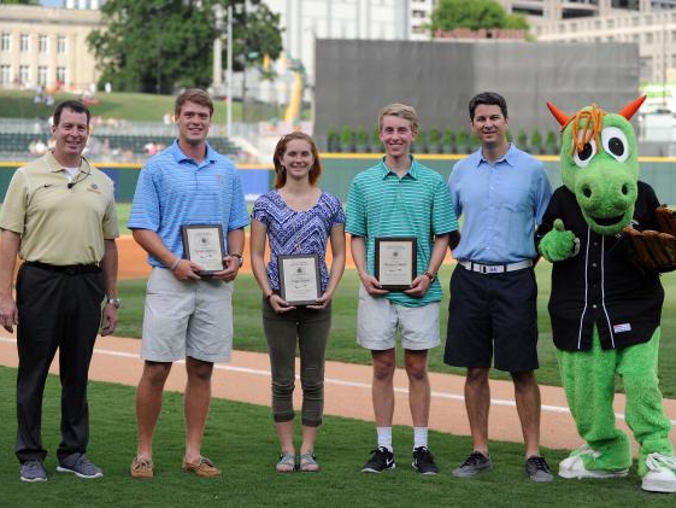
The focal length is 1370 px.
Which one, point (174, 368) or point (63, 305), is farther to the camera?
point (174, 368)

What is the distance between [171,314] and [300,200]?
37.7 inches

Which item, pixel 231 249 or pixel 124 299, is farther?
pixel 124 299

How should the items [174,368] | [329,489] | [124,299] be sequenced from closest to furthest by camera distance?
[329,489] < [174,368] < [124,299]

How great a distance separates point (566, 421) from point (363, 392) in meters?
1.81

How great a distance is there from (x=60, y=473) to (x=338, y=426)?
2.23m

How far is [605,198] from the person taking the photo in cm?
698

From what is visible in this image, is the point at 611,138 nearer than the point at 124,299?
Yes

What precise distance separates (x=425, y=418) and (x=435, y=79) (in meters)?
45.9

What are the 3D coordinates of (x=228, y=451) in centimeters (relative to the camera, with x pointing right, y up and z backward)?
(-65, -117, -809)

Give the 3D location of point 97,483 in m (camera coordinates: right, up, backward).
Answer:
(-1.25, -1.19, -7.13)

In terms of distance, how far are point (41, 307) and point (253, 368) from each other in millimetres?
4678

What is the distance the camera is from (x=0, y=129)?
56.1 m

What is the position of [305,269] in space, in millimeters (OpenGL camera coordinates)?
(-176, -85, -7410)

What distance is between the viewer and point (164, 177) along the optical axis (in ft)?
23.8

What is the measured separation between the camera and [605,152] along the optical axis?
23.7 ft

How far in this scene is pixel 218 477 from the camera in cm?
732

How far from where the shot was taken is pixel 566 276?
24.1 ft

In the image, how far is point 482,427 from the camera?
7.55 m

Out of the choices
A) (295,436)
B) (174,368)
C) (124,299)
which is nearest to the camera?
(295,436)

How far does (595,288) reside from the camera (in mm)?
7264

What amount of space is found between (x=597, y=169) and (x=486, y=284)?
0.88 m

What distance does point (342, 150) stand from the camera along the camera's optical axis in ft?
166
